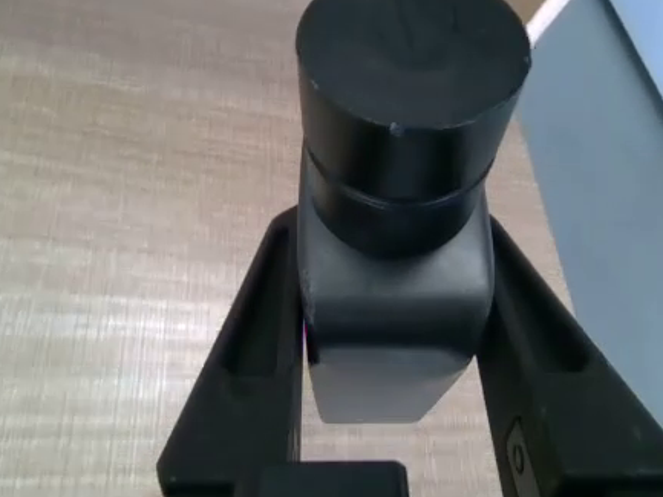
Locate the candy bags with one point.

No candy bags in view, so I can't say.

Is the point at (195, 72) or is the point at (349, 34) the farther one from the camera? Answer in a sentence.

That would be the point at (195, 72).

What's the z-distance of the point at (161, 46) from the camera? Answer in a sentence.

It's roughly 29.2 cm from the lens.

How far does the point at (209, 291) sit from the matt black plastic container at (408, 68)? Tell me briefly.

Roughly 18.9 cm in a straight line.

